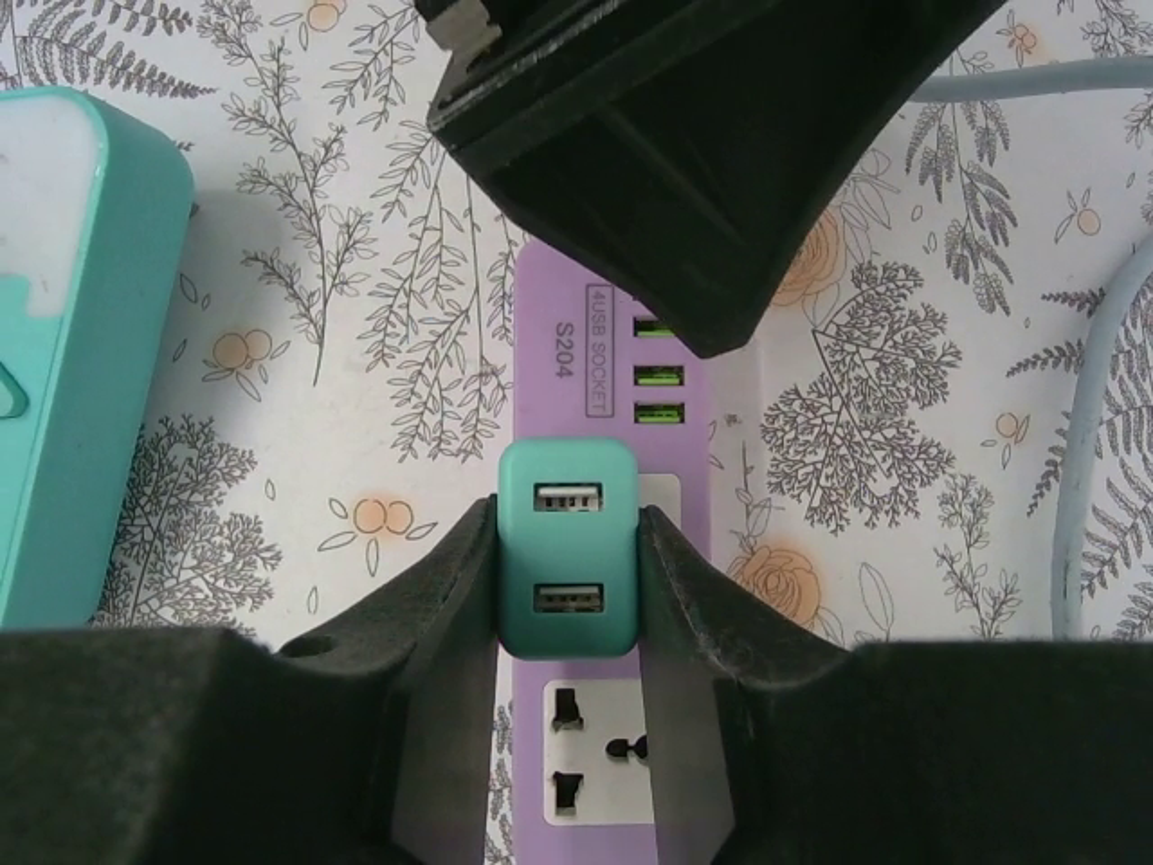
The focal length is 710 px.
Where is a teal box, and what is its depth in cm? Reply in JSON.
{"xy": [94, 184], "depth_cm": 15.5}
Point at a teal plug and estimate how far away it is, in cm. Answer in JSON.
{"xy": [570, 491], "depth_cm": 13.0}
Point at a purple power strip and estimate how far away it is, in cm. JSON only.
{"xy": [579, 352], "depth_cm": 17.8}
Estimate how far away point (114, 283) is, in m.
0.164
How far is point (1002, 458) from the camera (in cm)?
21.7
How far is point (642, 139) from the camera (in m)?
0.109
